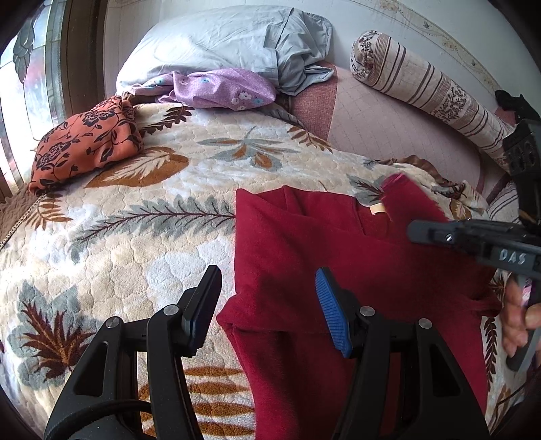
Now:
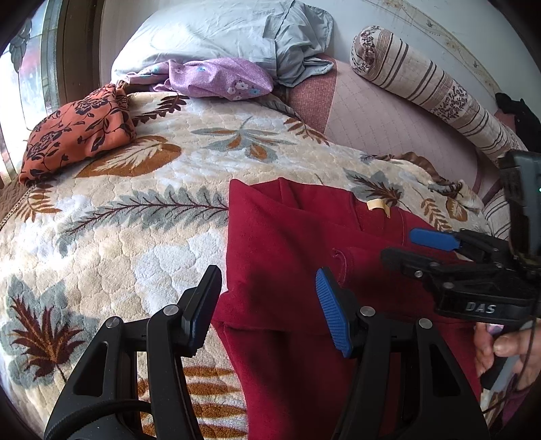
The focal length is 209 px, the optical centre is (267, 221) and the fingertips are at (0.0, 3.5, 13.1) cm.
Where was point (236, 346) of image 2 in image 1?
[244, 347]
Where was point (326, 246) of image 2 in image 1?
[330, 251]
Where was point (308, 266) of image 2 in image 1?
[311, 269]
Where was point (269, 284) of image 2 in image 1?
[274, 287]
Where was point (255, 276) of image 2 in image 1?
[261, 280]
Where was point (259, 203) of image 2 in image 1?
[263, 211]
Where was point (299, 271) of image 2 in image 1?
[302, 274]
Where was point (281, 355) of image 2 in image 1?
[287, 355]
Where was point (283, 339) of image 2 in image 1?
[288, 340]
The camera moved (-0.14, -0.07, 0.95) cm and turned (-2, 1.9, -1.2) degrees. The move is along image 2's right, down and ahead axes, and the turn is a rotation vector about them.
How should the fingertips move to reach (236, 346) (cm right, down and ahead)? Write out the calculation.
Same point in image 1: (244, 347)
Lens distortion: too large to triangulate
Depth ≈ 12.6 cm
Right of the camera ≈ -2.2 cm
Down from the camera ≈ 8.7 cm
From the fingertips = (right, down, depth) - fingertips = (-2.2, 8.7, 12.6) - (0.0, 3.5, 13.1) = (-2.2, 5.2, -0.5) cm
Between the fingers? no
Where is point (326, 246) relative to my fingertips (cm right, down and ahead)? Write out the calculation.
Same point in image 1: (330, 251)
Lens distortion: small
Corrected for the turn = (330, 251) rotated by (2, -1.9, 1.2) degrees = (322, 245)
Disparity in x = 322 - 326 = -4 px, too small to triangulate
Depth ≈ 20.7 cm
Right of the camera ≈ 6.1 cm
Down from the camera ≈ 2.6 cm
From the fingertips = (right, down, depth) - fingertips = (6.1, 2.6, 20.7) - (0.0, 3.5, 13.1) = (6.1, -0.9, 7.6) cm
Between the fingers? no
